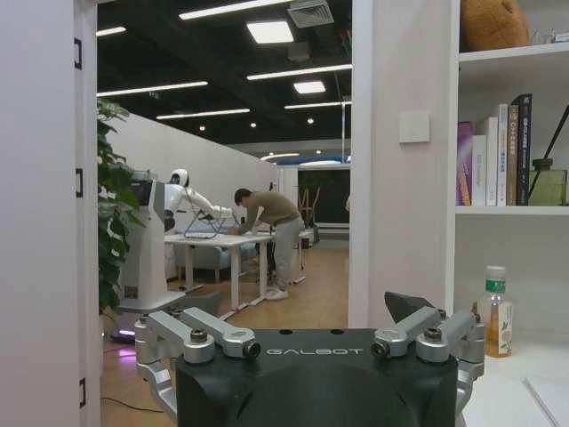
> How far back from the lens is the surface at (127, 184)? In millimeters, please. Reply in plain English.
The distance between the lens and the surface at (127, 184) is 2109 millimeters.
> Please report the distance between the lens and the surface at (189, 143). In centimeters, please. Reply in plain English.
The surface at (189, 143) lies at roughly 513.9 centimeters from the camera.
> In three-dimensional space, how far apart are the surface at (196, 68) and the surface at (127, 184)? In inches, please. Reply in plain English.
The vector from the surface at (196, 68) to the surface at (127, 184) has a length of 185.7 inches.
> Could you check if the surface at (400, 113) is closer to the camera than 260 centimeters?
yes
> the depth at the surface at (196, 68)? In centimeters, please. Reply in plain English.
The surface at (196, 68) appears at a camera distance of 611.9 centimeters.
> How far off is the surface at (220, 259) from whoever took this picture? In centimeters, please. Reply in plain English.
From the viewpoint of this photo, the surface at (220, 259) is 467.3 centimeters away.
